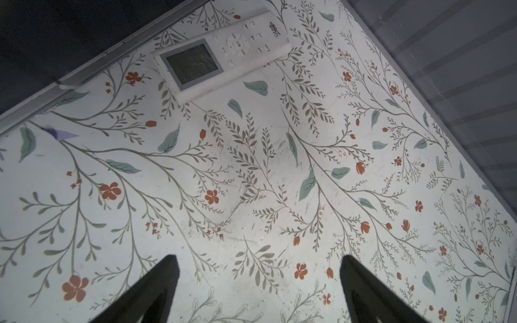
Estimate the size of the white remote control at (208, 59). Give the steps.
Physical size ≈ 14.2 cm
Edges: (164, 80), (275, 29)
Size in the image = √((275 - 164)² + (80 - 29)²) = 122 px
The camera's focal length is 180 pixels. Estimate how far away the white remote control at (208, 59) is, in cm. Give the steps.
Distance = focal length × physical size / size in the image = 180 × 14.2 / 122 = 21.0 cm
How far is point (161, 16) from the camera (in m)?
0.25
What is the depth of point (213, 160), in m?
0.20
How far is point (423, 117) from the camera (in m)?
0.30
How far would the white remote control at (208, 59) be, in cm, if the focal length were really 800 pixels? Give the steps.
Distance = focal length × physical size / size in the image = 800 × 14.2 / 122 = 93.1 cm
